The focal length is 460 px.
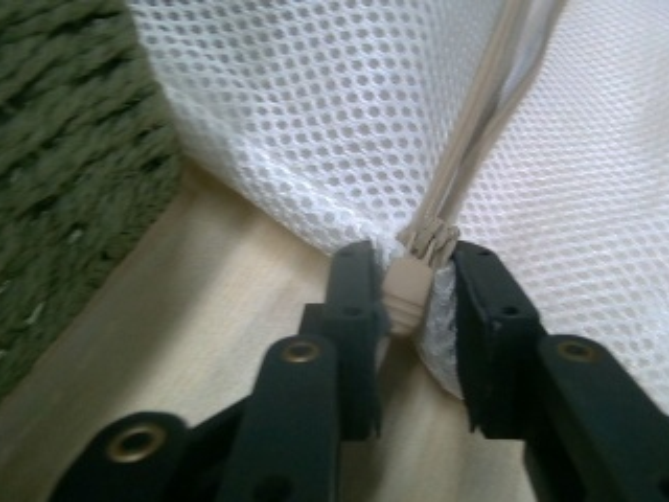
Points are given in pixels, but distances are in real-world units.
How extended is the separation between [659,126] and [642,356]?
114mm

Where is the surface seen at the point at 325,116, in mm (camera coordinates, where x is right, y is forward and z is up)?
(-2, 116, 34)

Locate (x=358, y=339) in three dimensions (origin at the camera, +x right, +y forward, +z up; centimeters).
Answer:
(0.4, 7.5, -1.5)

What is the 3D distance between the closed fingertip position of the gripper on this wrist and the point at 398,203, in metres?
0.020

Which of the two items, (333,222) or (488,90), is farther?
(488,90)

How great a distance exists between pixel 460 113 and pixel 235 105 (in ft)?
0.226

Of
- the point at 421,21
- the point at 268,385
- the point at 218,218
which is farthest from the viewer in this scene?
the point at 218,218

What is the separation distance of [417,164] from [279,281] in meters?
0.054

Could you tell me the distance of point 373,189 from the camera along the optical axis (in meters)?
0.117

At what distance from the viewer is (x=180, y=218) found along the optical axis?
148 millimetres

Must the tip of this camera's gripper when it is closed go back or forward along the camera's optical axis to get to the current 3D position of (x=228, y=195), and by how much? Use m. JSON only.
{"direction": "forward", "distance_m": 0.039}

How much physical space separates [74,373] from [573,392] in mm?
118

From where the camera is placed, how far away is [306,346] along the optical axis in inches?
2.84

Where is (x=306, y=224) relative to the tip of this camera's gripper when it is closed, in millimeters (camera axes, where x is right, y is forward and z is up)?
(-25, 4, 14)

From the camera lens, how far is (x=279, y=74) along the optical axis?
0.116 meters

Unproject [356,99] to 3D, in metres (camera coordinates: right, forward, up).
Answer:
(0.006, 0.113, 0.038)

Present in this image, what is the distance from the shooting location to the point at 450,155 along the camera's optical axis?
0.131 metres

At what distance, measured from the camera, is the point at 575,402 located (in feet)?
0.188

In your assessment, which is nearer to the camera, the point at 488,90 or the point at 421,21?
the point at 421,21

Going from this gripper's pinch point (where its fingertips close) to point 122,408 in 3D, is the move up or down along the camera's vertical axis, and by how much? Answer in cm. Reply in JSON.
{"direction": "down", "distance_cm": 3.2}

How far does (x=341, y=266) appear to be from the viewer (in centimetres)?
9.4

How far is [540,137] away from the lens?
0.167 metres

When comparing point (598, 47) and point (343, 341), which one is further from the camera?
point (598, 47)

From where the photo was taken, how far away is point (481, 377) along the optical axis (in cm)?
7.7

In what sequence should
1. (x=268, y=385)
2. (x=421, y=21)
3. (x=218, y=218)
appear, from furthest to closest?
(x=218, y=218), (x=421, y=21), (x=268, y=385)

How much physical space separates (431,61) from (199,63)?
0.061m
